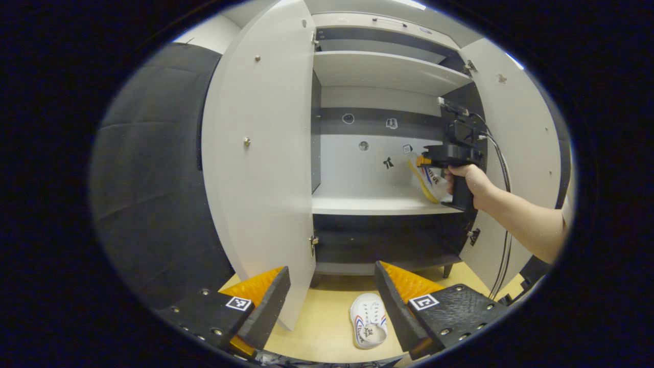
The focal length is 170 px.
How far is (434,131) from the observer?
0.520 meters

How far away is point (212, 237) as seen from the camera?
29.34 inches

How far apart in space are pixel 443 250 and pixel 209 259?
129.9 centimetres

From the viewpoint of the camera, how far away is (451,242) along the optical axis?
0.430 meters

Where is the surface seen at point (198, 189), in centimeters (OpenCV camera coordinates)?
(-68.4, 2.0, 66.8)

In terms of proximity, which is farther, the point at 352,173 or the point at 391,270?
the point at 352,173

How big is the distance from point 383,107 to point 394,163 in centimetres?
25.0

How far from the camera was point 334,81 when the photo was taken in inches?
19.67

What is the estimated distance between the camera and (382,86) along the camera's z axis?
50.6cm

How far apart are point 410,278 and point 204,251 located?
116.2 centimetres

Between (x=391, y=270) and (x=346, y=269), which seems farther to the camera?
(x=346, y=269)

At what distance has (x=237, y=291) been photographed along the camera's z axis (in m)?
0.085

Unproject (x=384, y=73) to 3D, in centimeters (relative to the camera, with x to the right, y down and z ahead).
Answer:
(19.6, -43.5, 40.6)

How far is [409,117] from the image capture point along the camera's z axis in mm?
525

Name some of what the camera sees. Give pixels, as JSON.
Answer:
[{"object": "floor", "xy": [317, 332]}]

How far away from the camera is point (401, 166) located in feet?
1.890

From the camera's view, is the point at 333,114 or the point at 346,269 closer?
the point at 346,269

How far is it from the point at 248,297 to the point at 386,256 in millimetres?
468
